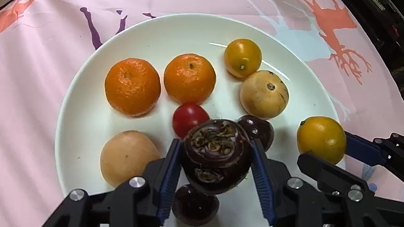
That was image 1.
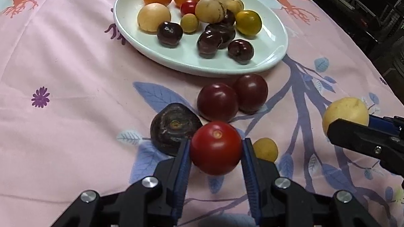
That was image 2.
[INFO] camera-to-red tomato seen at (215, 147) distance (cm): 11.1
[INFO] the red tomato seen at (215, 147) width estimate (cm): 3.1
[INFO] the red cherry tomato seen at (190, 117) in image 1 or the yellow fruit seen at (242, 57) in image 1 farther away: yellow fruit
